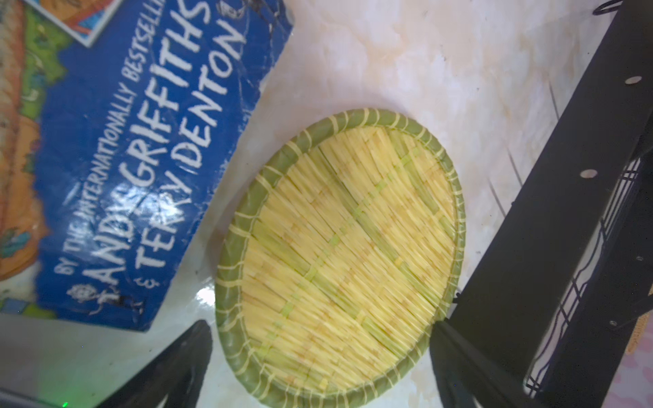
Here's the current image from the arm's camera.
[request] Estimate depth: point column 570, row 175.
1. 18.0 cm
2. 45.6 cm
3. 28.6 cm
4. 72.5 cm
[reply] 1
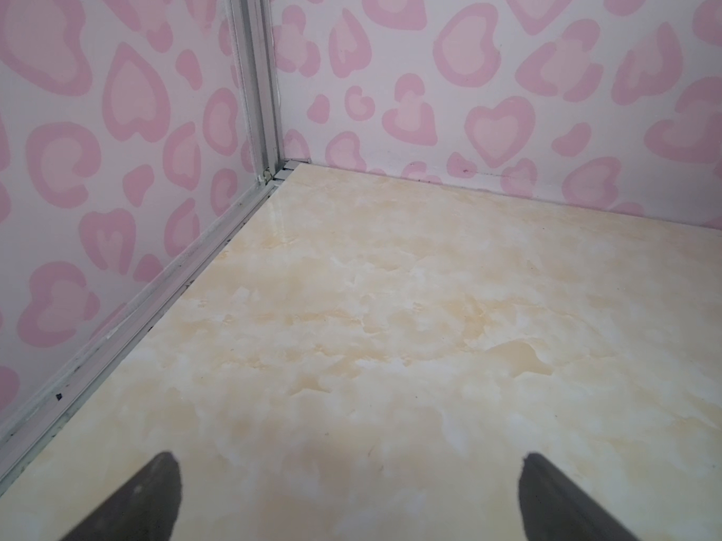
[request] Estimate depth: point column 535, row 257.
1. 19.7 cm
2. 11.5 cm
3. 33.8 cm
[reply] 3
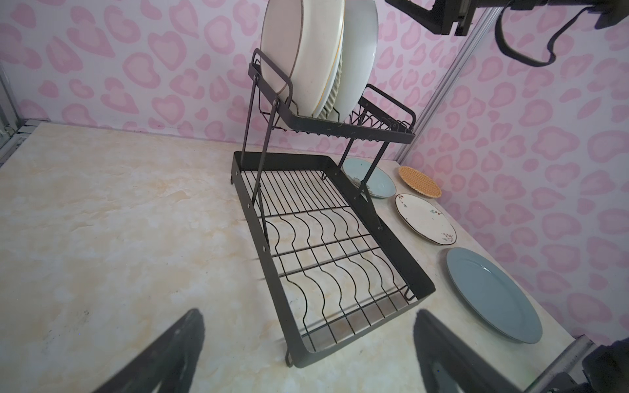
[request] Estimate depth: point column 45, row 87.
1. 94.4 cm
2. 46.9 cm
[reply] 2
